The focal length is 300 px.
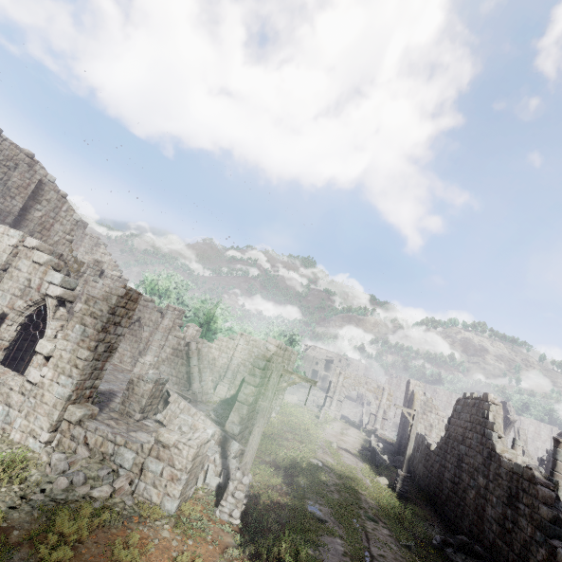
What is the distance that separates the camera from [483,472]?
47.7 feet

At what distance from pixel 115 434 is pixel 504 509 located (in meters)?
15.0

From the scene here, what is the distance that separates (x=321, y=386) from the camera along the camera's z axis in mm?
80406

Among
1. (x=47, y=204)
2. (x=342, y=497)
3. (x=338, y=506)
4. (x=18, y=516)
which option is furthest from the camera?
(x=47, y=204)

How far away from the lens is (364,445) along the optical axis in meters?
27.9

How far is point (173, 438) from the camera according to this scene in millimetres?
9016

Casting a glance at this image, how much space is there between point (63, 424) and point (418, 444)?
947 inches

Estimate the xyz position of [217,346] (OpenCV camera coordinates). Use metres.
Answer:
(-6.22, 6.37, 29.50)

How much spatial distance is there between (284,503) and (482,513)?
9.10 meters

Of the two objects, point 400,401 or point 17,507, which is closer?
point 17,507

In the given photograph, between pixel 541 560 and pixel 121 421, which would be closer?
pixel 541 560

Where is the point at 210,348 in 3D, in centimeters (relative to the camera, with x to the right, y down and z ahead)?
(-687, 656, 2952)

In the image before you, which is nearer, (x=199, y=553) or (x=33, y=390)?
(x=199, y=553)

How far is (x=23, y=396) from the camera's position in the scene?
10.3m

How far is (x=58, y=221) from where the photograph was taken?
23.8 m

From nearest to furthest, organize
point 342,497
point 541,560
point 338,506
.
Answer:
point 541,560, point 338,506, point 342,497

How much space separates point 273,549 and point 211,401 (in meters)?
15.5

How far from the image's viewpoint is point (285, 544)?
27.8ft

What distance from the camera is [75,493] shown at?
26.1 ft

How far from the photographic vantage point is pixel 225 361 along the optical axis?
29006 mm

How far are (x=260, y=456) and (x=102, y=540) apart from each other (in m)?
9.83

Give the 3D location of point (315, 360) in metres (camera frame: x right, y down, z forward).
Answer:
(8.68, 20.59, 79.12)

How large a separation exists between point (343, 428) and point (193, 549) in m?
27.6
